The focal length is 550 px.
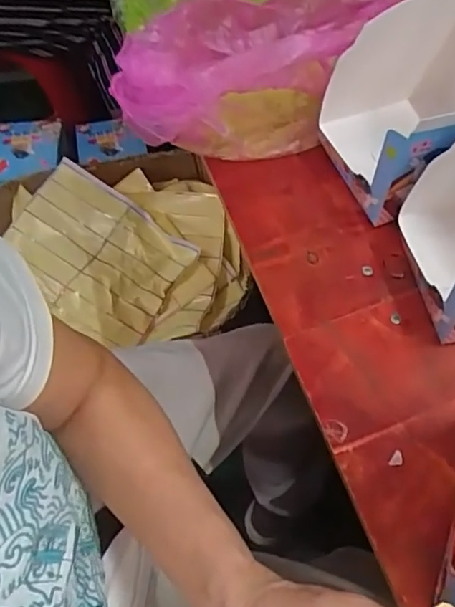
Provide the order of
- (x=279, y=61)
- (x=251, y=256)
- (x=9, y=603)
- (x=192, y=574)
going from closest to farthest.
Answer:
(x=9, y=603) < (x=192, y=574) < (x=279, y=61) < (x=251, y=256)

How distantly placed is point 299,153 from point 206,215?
0.489m

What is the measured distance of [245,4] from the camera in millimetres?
589

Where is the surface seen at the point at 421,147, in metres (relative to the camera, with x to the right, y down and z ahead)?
(0.168, -0.135, 0.458)

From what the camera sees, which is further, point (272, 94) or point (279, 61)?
point (272, 94)

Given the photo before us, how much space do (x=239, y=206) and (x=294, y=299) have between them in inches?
4.77

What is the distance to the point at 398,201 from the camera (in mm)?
521

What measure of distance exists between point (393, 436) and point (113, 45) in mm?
1081

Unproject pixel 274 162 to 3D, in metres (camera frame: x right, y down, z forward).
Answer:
(0.054, -0.160, 0.616)

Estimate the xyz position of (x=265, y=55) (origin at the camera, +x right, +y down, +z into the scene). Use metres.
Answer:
(0.035, -0.224, 0.491)

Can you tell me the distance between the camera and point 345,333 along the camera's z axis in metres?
0.506

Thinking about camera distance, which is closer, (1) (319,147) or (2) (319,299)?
(2) (319,299)

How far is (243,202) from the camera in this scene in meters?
0.578

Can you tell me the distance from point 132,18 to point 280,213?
0.333 m

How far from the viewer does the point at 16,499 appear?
0.284 m

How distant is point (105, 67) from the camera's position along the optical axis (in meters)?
1.231

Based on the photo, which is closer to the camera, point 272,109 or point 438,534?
point 438,534

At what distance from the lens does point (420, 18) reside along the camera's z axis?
1.703 feet

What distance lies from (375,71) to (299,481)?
61.6cm

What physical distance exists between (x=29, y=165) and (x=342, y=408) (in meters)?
0.982

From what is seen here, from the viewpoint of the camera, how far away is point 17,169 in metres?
1.206

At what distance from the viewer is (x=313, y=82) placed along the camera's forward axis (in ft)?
1.949

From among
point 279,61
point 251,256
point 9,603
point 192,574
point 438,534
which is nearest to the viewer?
point 9,603
